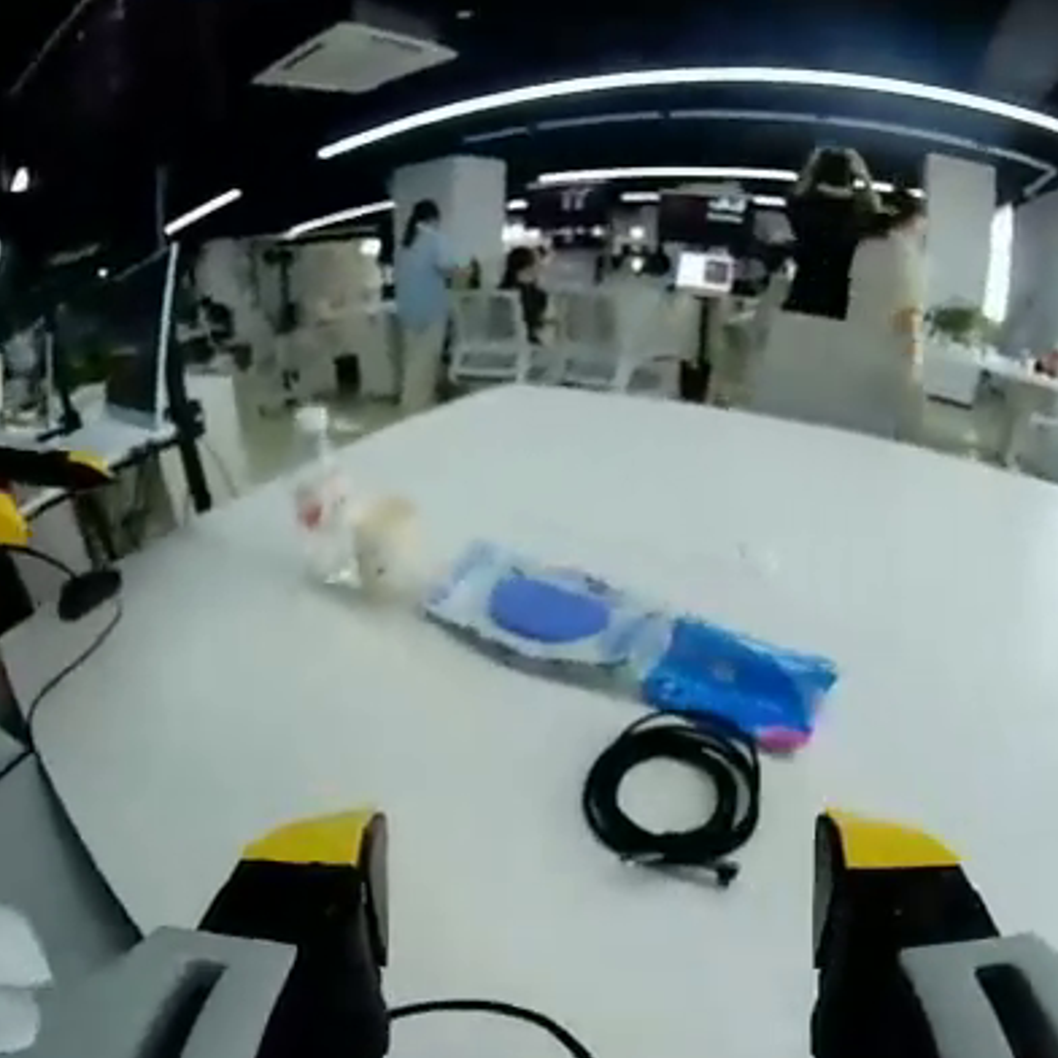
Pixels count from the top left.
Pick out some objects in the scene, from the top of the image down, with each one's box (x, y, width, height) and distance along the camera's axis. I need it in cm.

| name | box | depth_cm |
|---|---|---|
| computer monitor | [521, 184, 92, 54] | 322.3 |
| computer monitor | [656, 189, 100, 65] | 302.4 |
| computer monitor | [675, 251, 62, 46] | 315.8 |
| white office chair | [448, 291, 86, 95] | 305.0 |
| white office chair | [559, 291, 70, 100] | 343.0 |
| green potted plant | [926, 302, 75, 46] | 269.9 |
| clear plastic bottle | [291, 405, 68, 181] | 49.7 |
| beige round object | [354, 497, 67, 102] | 48.5 |
| blue white wipes pack | [426, 542, 411, 208] | 47.1 |
| blue plastic packet | [640, 615, 197, 138] | 38.8 |
| coiled black cable | [583, 713, 178, 175] | 35.0 |

